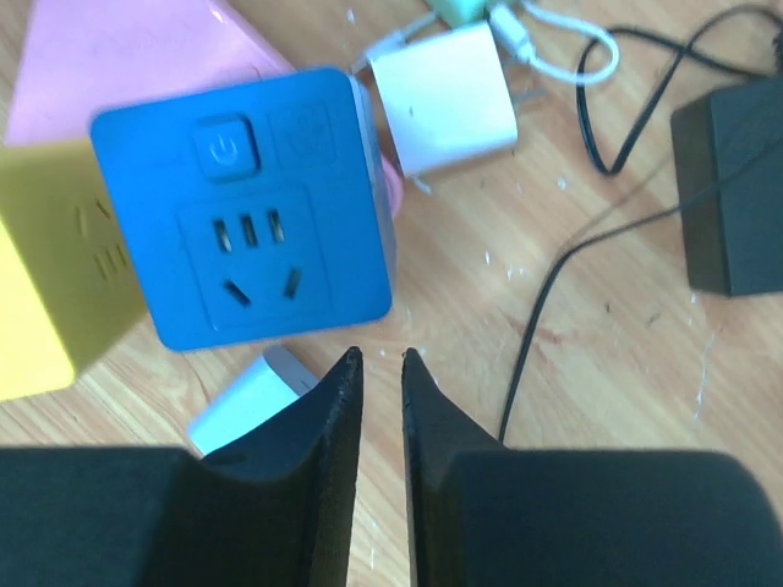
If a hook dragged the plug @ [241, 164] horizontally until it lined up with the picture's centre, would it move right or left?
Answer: right
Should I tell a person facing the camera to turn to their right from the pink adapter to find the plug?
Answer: no
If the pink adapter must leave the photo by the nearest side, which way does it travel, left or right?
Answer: left
